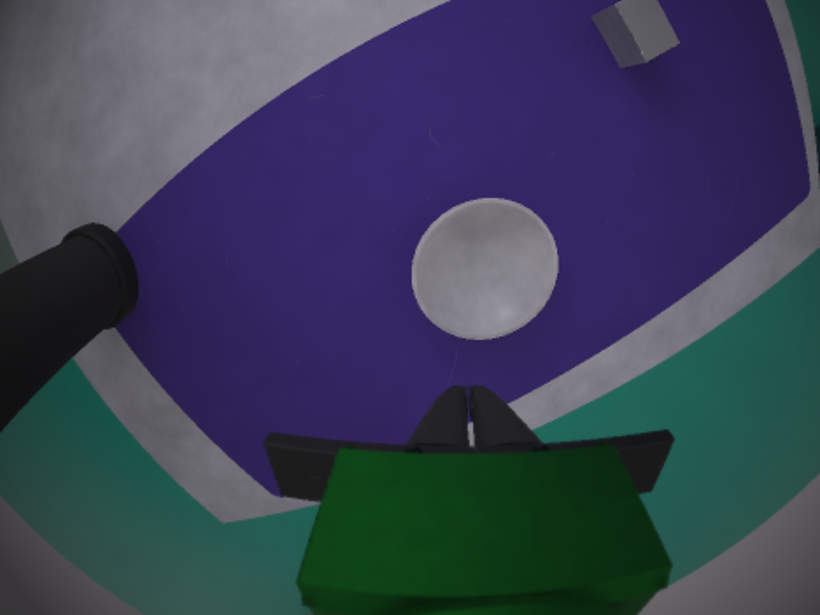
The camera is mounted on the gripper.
Operator: What's the planar correction from the current tool axis to the block seen at (636,28)?
Robot: Right: 11.8 cm, up: 17.9 cm.
Operator: What's the planar correction from the current tool axis to the bowl seen at (484,268)?
Robot: Right: 2.0 cm, up: 0.6 cm.
Operator: What's the planar correction from the current tool axis to pixel (750,149)?
Robot: Right: 28.1 cm, up: 11.4 cm.
